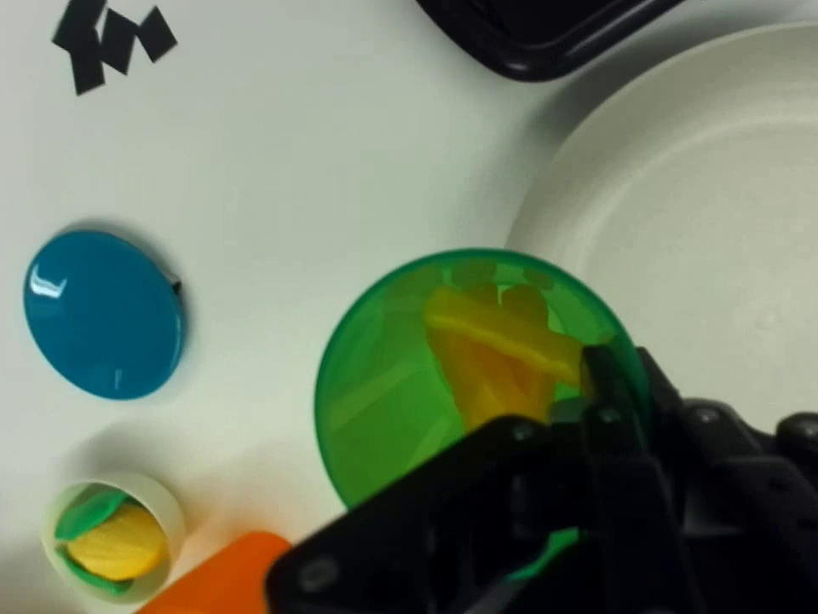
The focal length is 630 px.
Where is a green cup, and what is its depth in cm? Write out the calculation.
Position in the image: (368, 402)
Opposite edges: (313, 408), (607, 306)
Apparent span = √((607 − 313)² + (408 − 306)²) = 311 px
Actual span ≈ 8.7 cm
Depth = focal length × actual span / apparent span = 630 × 8.7 / 311 = 17.6 cm
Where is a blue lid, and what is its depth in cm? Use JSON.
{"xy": [104, 315], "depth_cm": 34.8}
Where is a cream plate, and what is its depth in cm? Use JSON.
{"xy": [770, 211], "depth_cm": 28.4}
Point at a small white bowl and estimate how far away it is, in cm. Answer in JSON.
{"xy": [165, 512], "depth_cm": 36.0}
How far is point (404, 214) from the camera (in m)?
0.314
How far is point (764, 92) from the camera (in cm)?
26.5
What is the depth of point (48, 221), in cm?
34.6
